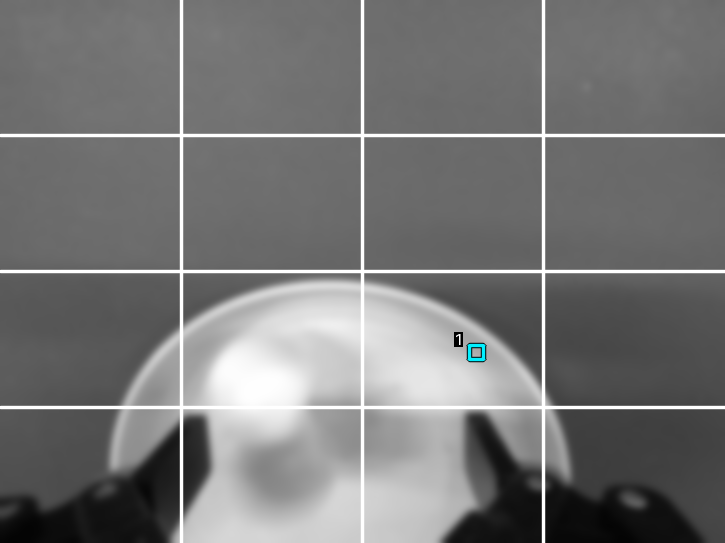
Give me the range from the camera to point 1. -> 18.6 cm
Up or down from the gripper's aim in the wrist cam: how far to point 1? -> 2.8 cm up
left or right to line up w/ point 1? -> Right
